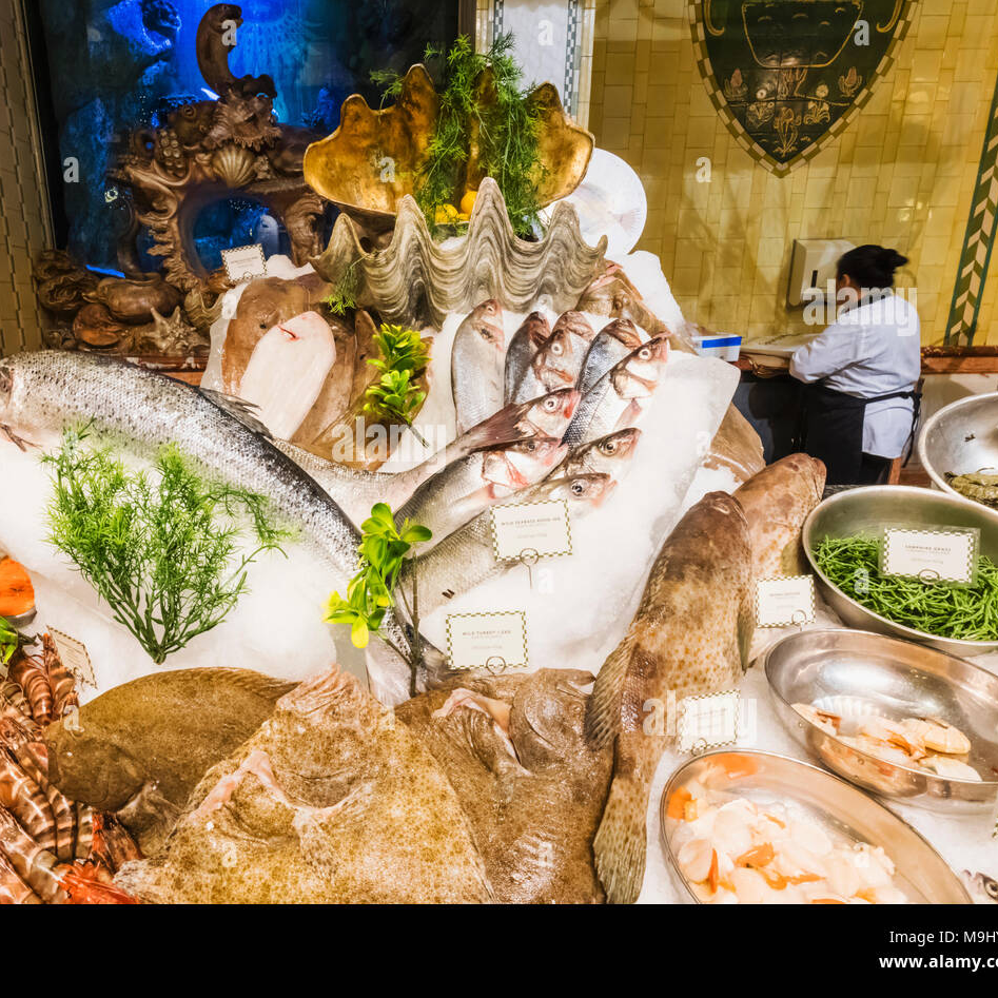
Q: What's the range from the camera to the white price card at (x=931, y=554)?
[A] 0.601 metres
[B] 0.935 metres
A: [B] 0.935 metres
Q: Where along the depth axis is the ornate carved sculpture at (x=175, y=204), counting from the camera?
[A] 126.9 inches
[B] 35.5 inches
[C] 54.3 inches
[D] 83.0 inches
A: [D] 83.0 inches
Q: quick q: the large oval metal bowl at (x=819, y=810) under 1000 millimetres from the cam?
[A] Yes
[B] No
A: [A] Yes
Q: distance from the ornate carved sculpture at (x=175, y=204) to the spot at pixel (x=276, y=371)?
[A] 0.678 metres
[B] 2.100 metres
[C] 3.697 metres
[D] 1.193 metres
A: [D] 1.193 metres
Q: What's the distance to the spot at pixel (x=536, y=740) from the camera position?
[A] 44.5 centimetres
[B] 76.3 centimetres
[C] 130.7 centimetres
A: [B] 76.3 centimetres
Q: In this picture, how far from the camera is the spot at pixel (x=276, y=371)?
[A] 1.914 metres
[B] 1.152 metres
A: [B] 1.152 metres
